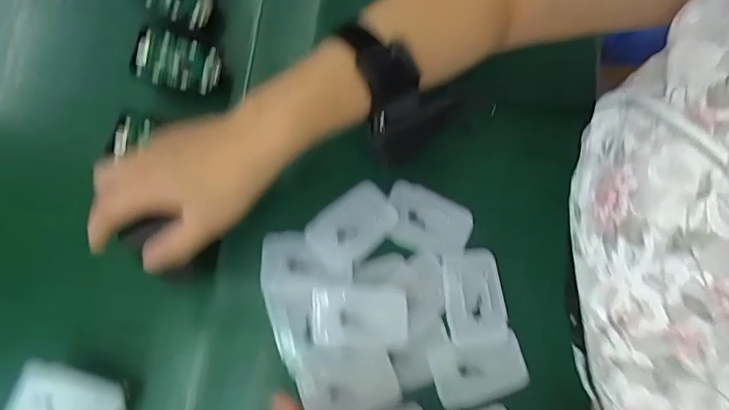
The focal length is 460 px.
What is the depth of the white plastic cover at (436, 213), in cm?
37.0
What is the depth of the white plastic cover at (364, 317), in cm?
34.6
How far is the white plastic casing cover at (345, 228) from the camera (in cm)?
36.5
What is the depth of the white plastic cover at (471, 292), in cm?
35.4
